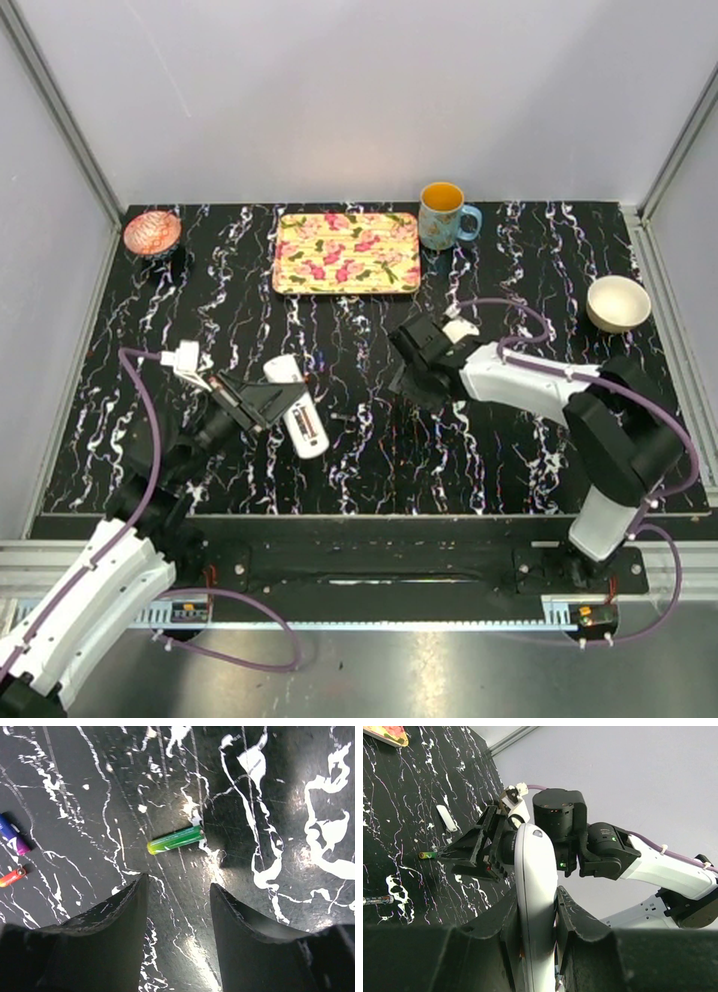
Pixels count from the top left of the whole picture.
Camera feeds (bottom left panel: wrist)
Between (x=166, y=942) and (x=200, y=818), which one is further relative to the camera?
(x=166, y=942)

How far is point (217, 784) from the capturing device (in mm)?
139

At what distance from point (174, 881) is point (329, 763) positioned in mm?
127

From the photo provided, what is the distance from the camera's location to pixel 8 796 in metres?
0.201

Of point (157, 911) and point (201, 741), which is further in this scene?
point (157, 911)

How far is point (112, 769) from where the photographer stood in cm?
15.7

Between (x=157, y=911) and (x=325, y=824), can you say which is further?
(x=157, y=911)

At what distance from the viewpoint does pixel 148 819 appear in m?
0.166

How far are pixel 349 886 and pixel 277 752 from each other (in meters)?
0.096

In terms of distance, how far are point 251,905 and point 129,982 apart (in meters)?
0.108

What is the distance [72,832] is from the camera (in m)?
0.196

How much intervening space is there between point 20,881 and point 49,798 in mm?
122

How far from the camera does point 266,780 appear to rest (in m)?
0.129

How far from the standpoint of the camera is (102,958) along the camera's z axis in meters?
0.064

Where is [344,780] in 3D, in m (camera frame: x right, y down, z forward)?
(0.090, -0.043, 0.117)

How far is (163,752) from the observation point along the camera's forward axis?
0.141 m

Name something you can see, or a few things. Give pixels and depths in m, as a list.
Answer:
- reddish battery (10, 877): 0.240 m
- greenish battery (176, 839): 0.157 m

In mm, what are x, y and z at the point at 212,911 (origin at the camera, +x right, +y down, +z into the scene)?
(22, 33, 138)
